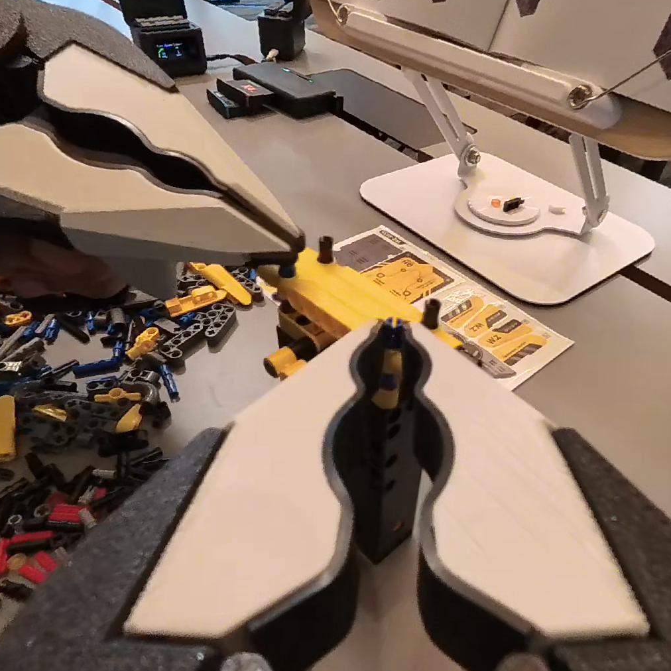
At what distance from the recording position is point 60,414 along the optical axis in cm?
29.5

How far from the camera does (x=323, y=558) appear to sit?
0.233 ft

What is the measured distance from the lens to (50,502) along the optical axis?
0.258 metres

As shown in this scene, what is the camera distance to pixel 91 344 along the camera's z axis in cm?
34.8

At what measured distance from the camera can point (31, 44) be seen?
19.7cm

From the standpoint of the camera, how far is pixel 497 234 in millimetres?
438

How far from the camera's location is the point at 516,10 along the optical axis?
30.0 centimetres

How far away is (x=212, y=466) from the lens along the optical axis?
0.090 metres

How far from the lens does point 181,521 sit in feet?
0.260

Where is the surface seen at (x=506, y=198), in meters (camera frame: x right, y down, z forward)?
(0.153, -0.117, 0.467)

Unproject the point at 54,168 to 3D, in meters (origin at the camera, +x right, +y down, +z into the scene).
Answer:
(-0.080, -0.047, 0.172)
